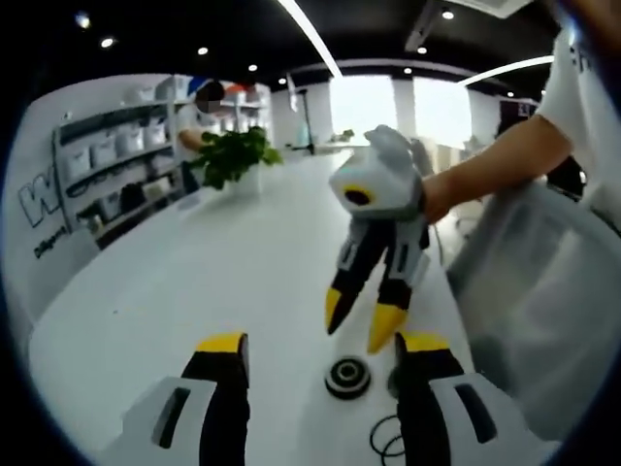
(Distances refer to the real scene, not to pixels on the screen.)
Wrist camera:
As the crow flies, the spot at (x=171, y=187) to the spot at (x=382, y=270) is two hundred sixty-five centimetres.
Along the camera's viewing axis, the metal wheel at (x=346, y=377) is fifteen centimetres out.
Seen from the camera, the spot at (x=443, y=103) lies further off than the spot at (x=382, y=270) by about three hundred twenty-three centimetres.
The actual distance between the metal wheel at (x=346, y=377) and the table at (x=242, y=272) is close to twenty-six centimetres.
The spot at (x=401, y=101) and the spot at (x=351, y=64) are one hundred forty-nine centimetres apart.
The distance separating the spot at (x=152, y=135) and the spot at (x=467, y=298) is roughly two hundred fifty-nine centimetres.
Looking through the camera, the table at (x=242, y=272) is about thirty-five centimetres away.
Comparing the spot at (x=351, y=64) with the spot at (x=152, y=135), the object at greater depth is the spot at (x=351, y=64).
